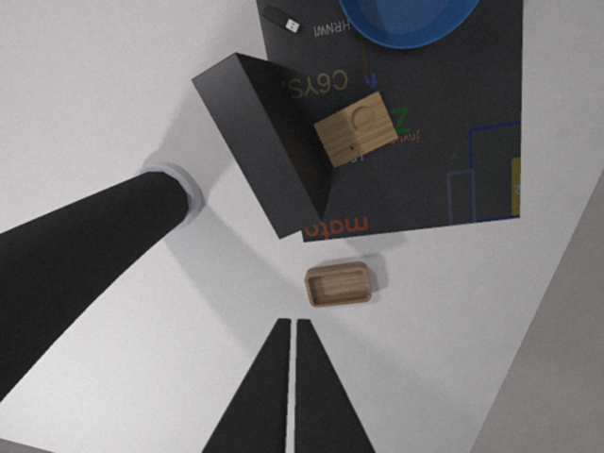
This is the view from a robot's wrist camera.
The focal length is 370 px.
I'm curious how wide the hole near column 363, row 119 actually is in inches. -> 1.1 inches
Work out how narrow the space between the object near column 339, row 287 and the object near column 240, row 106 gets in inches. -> 3.6 inches
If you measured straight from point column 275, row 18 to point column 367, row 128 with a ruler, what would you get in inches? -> 5.8 inches
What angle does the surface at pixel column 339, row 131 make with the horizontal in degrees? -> 0 degrees
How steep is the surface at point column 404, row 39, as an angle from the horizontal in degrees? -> 64 degrees
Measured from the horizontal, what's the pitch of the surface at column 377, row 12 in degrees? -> 0 degrees
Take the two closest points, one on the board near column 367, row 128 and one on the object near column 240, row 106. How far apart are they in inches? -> 0.5 inches
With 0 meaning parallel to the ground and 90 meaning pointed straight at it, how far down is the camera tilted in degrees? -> 67 degrees
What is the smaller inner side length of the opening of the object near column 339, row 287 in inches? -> 1.6 inches
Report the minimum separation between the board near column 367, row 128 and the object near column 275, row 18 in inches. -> 3.6 inches
